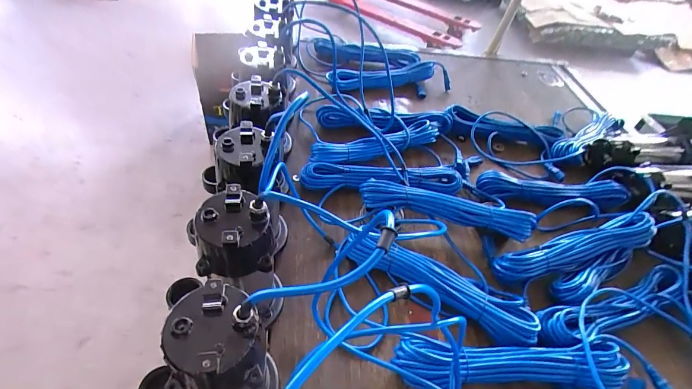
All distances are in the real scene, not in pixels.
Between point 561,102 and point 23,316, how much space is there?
2.15 metres

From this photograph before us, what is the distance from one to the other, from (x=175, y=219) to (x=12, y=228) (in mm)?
666

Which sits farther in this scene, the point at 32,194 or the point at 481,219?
the point at 32,194

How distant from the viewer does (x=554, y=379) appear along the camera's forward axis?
1.740ft

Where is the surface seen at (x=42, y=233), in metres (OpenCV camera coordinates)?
(-1.308, 0.167, 1.503)

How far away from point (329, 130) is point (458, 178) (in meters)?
0.37

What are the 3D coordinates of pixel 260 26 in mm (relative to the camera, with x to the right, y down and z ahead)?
(-185, -363, 756)

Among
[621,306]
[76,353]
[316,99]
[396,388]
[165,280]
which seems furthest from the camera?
[165,280]

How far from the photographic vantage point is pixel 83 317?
130.5cm

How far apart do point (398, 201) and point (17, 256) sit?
1.66 meters

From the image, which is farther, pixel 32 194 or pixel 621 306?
pixel 32 194

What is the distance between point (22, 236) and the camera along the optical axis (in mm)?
1492

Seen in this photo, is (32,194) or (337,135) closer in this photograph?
(337,135)

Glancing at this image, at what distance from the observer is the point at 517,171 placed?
914mm

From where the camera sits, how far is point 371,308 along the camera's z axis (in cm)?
27.7

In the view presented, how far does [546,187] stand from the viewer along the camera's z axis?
0.80 m

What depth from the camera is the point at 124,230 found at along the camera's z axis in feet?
5.08

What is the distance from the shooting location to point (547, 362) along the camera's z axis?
0.53 metres

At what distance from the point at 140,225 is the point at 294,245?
1234mm

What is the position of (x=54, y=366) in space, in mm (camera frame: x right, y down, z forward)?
(-976, 578, 1169)

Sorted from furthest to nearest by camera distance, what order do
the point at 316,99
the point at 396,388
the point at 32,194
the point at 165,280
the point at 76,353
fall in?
the point at 32,194 > the point at 165,280 > the point at 76,353 > the point at 316,99 > the point at 396,388

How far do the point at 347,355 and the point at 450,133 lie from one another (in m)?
0.69
